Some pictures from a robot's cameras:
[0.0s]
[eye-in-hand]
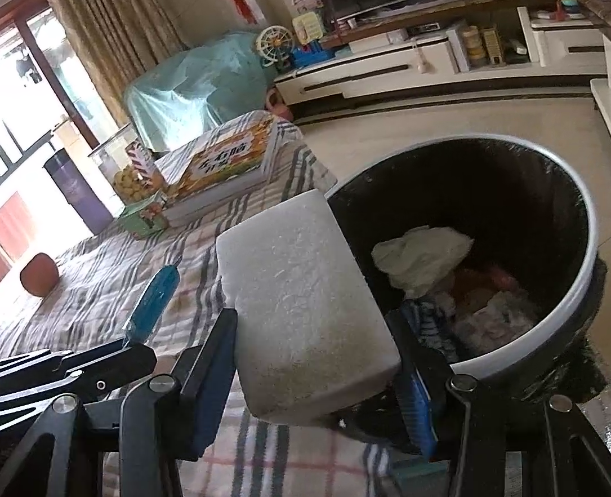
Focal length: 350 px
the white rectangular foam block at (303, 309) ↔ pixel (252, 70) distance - 212.3 centimeters
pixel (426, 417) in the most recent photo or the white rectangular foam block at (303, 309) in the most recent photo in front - pixel (426, 417) in the most recent photo
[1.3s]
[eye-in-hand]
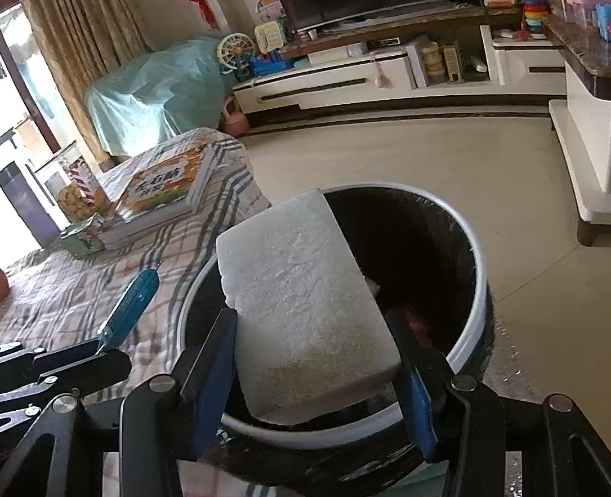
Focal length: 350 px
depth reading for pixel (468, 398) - 7.0 centimeters
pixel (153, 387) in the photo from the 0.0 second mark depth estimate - 7.4 centimeters
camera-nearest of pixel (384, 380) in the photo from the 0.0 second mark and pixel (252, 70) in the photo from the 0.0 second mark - pixel (384, 380) in the photo from the 0.0 second mark
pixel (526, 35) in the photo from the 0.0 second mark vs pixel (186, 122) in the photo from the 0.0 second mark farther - pixel (186, 122) in the photo from the 0.0 second mark
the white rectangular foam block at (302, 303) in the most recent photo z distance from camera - 10.5 centimeters
